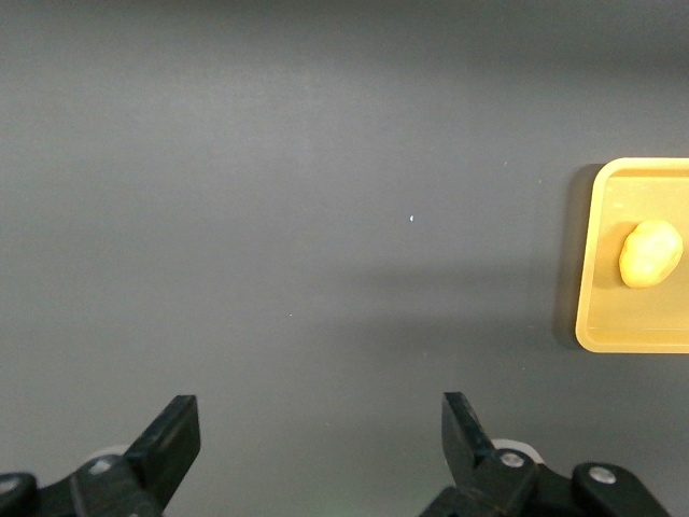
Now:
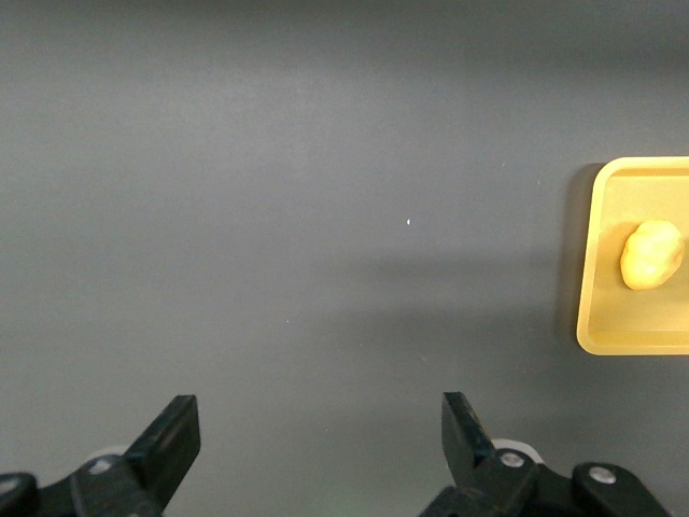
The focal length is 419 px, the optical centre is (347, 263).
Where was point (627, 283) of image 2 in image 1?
[625, 282]
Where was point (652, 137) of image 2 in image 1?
[651, 139]
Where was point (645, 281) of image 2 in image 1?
[643, 280]
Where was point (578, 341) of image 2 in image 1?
[578, 340]
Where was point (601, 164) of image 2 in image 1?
[601, 164]
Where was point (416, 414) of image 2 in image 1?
[416, 409]
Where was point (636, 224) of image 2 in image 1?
[635, 223]
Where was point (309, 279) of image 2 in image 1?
[313, 273]
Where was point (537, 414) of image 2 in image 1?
[536, 411]
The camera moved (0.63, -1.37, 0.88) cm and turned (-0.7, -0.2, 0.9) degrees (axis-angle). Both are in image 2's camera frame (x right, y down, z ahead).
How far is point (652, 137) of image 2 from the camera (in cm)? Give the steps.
Match in image 1: (651, 139)
Lens distortion: small
With the camera's turn undone = (651, 139) rotated by (0.7, 0.2, -0.9) degrees = (652, 128)
Parallax in y = 128 - 137 = -9 px, too small to triangulate
Depth by eye ≈ 53.2 cm
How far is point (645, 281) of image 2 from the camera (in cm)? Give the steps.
Match in image 1: (643, 280)
Lens distortion: small
With the camera's turn undone = (643, 280) rotated by (0.7, 0.2, -0.9) degrees = (645, 270)
Parallax in y = 270 - 281 = -11 px
Pixels from centre = 270 - 263 = 7 px
Depth = (focal length × move down - pixels from centre × move ahead) / parallax = (419 × (-1.37) - 7 × 0.88) / (-11) = (-574.03 - 6.16) / (-11) = -580.19 / (-11) = 52.7 cm
